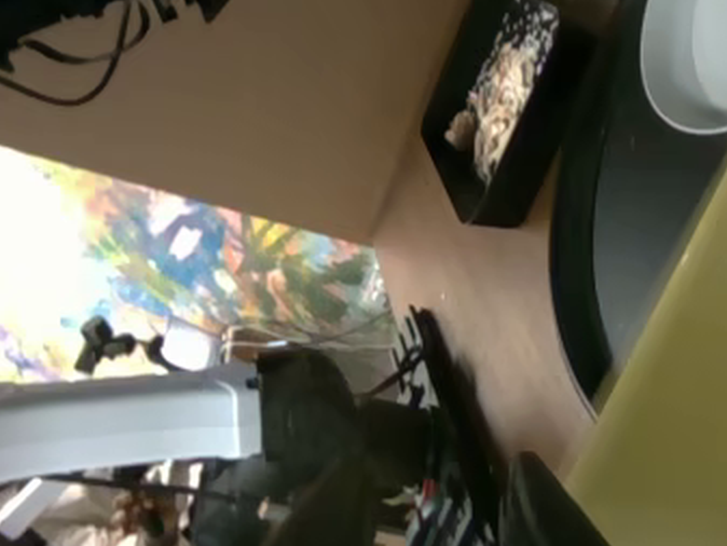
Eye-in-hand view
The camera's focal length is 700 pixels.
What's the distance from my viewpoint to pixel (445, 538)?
19.5 in
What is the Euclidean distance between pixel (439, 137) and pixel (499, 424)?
14.2 in
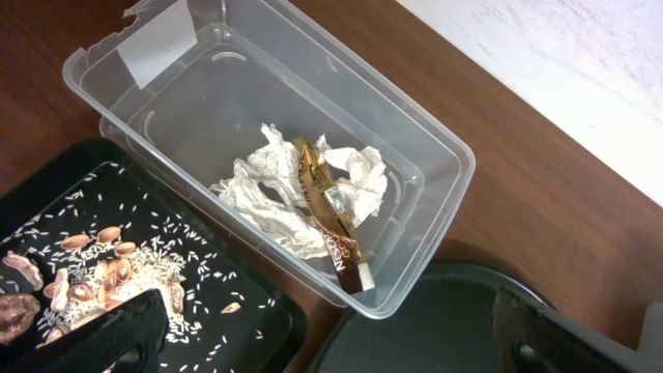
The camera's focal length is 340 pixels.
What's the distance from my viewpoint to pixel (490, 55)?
18.9 in
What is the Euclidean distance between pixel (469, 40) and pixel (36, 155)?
21.2 in
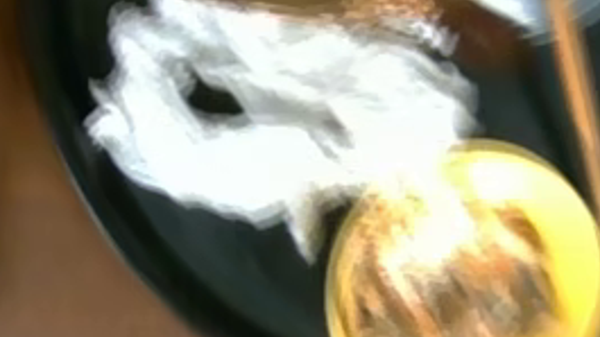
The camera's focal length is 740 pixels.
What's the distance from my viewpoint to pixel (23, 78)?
11.4 in
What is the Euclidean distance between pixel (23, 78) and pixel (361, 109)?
4.9 in
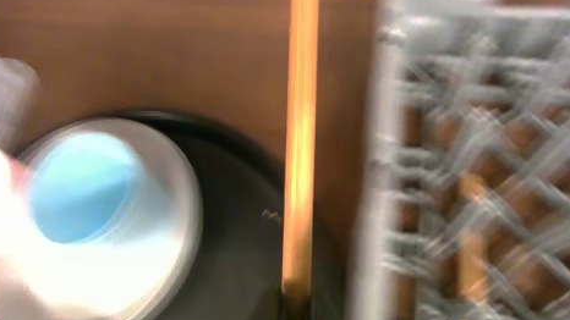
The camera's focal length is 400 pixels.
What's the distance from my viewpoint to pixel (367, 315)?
7.4 in
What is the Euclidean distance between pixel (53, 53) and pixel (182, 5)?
6.0 in
